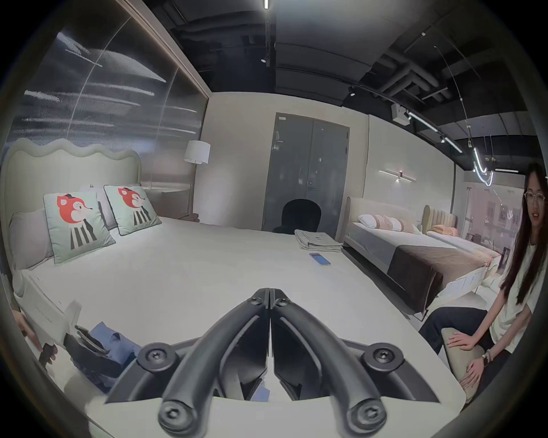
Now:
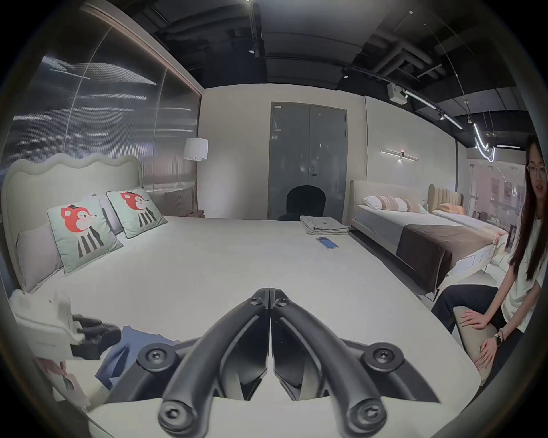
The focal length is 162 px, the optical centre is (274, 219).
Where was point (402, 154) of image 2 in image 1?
[400, 174]
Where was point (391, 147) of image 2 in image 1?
[389, 167]
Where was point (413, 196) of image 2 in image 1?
[408, 217]
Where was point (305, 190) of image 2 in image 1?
[301, 204]
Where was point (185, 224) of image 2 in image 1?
[179, 227]
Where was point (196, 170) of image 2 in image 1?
[195, 173]
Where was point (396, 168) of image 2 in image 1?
[393, 187]
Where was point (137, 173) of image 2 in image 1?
[136, 169]
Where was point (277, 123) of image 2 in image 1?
[280, 134]
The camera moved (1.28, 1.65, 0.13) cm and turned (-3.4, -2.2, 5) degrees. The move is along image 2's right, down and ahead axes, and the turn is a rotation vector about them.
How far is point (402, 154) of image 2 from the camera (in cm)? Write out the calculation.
In image 1: (400, 174)
Lens distortion: too large to triangulate
Estimated depth ≈ 256.4 cm
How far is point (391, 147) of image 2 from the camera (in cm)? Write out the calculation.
In image 1: (389, 167)
Lens distortion: too large to triangulate
Estimated depth ≈ 256.5 cm
